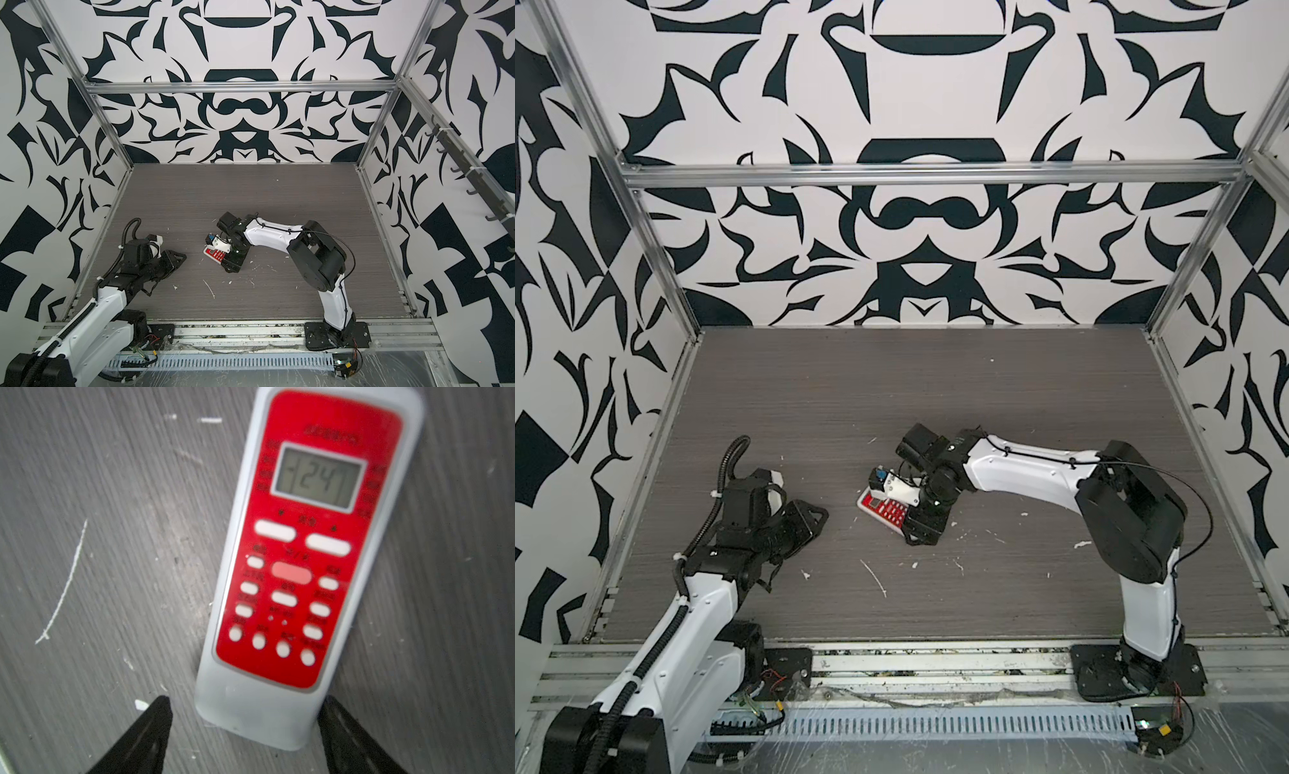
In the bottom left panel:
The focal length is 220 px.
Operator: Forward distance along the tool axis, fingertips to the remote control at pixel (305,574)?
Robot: That'd be 1.2 cm.
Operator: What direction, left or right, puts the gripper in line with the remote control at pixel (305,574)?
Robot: Hmm, right.
